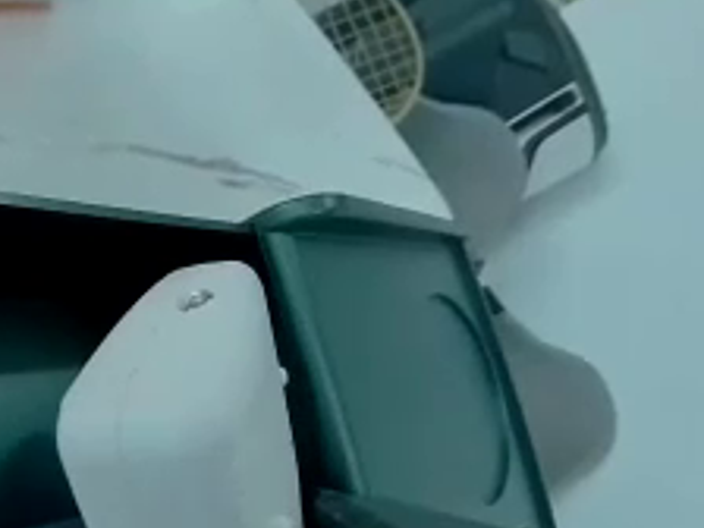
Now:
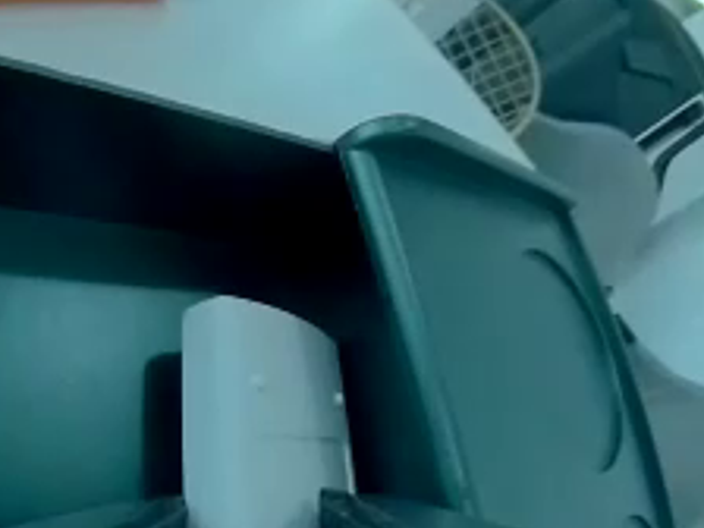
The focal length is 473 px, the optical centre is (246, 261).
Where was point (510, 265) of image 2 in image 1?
[413, 312]
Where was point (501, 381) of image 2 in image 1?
[406, 446]
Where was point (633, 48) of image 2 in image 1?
[513, 37]
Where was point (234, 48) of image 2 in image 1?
[126, 61]
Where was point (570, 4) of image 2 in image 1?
out of view
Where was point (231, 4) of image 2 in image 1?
[123, 6]
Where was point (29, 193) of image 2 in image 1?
out of view
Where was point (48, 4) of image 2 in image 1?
out of view
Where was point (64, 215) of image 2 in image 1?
out of view
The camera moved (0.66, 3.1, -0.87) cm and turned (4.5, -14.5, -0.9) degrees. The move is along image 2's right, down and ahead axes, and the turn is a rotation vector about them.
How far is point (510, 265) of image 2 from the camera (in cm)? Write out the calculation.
Same point in image 1: (413, 312)
Lens distortion: too large to triangulate
Estimated depth ≈ 14.5 cm
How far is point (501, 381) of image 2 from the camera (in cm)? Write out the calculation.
Same point in image 1: (406, 446)
Lens distortion: too large to triangulate
Estimated depth ≈ 11.6 cm
